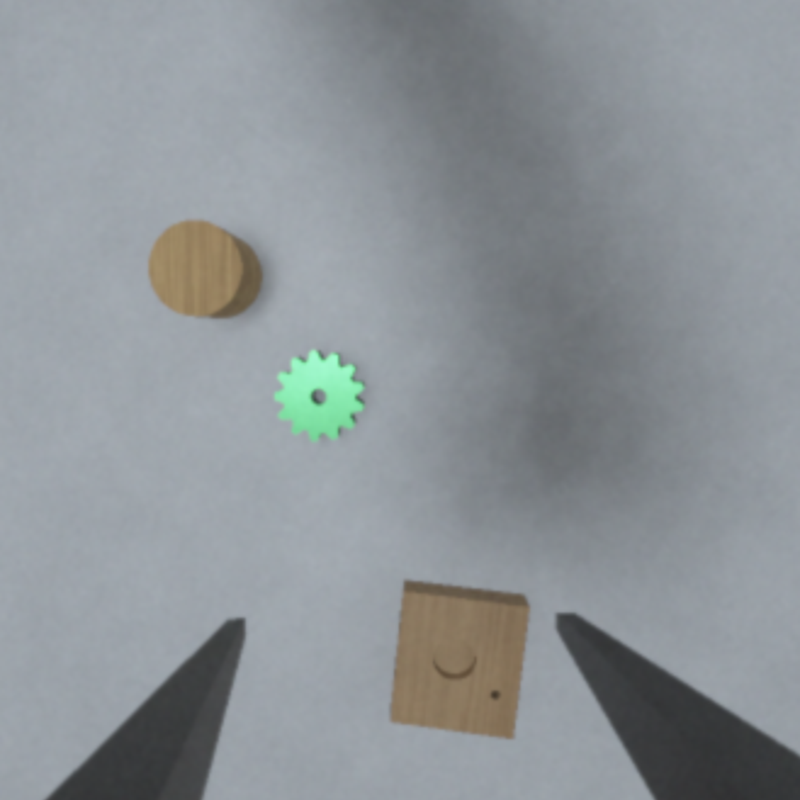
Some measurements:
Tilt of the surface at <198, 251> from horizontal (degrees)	0
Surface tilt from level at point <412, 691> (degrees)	0
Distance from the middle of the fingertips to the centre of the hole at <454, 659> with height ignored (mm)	140
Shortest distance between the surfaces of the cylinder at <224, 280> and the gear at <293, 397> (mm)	43
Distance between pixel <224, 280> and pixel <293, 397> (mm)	80
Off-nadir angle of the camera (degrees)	6
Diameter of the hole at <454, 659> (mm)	26
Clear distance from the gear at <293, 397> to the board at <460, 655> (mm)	100
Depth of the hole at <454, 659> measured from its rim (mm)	8
